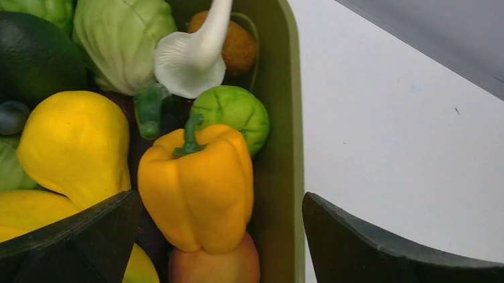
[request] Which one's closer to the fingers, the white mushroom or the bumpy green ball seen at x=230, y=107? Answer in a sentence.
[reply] Of the white mushroom and the bumpy green ball seen at x=230, y=107, the one with less distance to the fingertips is the bumpy green ball.
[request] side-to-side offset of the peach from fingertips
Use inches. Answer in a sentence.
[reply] The left/right gap between the gripper fingers and the peach measures 0.2 in left.
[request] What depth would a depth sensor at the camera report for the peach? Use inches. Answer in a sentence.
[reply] The peach is at a depth of 8.0 in.
